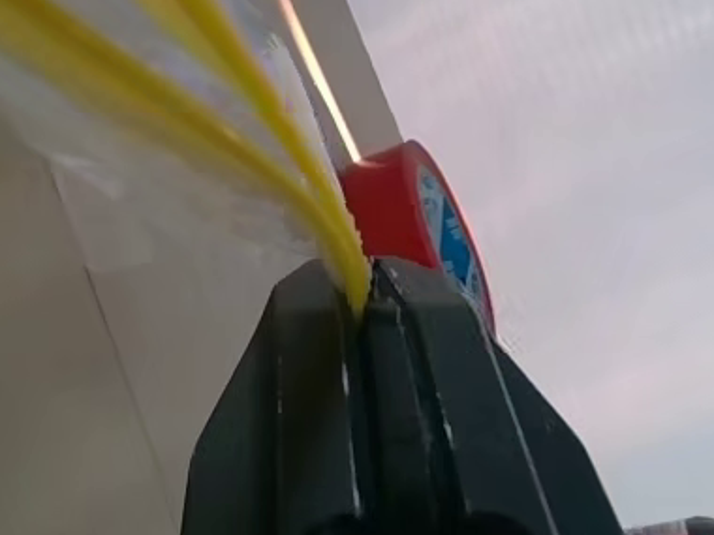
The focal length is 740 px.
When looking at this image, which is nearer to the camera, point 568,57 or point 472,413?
point 472,413

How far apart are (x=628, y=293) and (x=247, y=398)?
729mm

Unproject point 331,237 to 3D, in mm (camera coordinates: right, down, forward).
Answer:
(-3, -3, 78)

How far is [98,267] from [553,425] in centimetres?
15.2

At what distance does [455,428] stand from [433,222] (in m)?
0.326

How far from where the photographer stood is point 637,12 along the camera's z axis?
27.78 inches

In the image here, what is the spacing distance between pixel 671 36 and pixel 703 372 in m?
0.313

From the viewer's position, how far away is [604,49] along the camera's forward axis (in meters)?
0.721

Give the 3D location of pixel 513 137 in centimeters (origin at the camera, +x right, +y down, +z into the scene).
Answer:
(16.0, -13.3, 76.7)

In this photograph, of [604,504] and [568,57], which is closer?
[604,504]

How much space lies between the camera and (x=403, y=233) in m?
0.364

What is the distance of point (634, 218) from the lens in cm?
73.1

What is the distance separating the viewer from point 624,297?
0.750 metres

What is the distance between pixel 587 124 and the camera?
0.737 meters

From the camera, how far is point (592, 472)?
6.6 cm

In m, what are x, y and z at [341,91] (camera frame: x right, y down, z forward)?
(-0.011, -0.116, 0.479)

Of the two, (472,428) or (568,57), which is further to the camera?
(568,57)

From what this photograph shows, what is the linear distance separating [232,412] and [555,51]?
738mm

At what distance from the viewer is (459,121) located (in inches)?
30.79

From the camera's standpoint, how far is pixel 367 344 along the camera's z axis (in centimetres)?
7.4
